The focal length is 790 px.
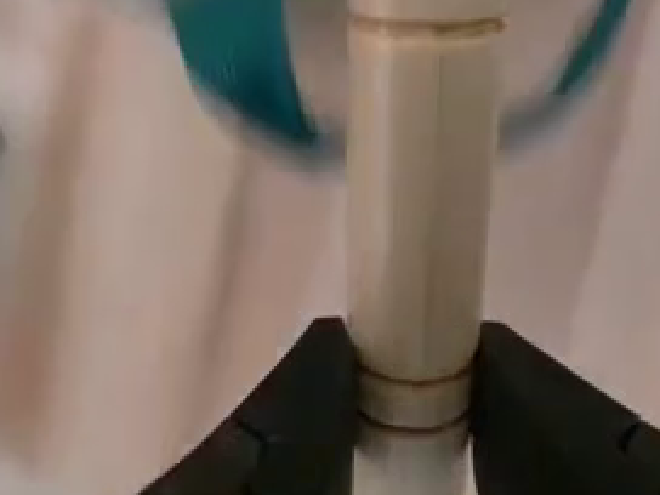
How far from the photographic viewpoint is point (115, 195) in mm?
315

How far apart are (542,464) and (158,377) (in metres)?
0.26

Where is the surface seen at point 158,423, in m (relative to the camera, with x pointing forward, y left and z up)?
(0.320, 0.069, -0.071)

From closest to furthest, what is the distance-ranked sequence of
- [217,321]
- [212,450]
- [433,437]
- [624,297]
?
[212,450] < [433,437] < [624,297] < [217,321]

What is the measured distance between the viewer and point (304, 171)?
0.986 feet

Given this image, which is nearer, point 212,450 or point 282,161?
point 212,450

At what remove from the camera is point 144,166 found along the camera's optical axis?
31.2 centimetres

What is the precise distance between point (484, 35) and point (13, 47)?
11.21 inches

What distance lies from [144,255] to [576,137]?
0.564ft

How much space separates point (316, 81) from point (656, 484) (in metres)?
0.25

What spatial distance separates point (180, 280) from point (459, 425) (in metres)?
0.23

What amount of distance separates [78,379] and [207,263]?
2.92 inches

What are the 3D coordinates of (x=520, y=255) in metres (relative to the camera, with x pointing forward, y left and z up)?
(0.289, -0.070, -0.003)

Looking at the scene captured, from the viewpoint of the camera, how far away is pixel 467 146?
0.09 metres

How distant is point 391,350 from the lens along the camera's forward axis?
0.306ft

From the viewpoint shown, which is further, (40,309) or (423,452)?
(40,309)

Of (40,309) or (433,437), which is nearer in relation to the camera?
(433,437)

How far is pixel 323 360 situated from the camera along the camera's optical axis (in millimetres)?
91

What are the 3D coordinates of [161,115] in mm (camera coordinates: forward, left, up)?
(309, 66, 52)

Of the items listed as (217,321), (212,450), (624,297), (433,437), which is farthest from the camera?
(217,321)

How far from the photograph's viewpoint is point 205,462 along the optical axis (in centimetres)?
6.7

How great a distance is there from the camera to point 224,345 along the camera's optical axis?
31.2cm

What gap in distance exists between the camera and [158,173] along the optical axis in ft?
1.02
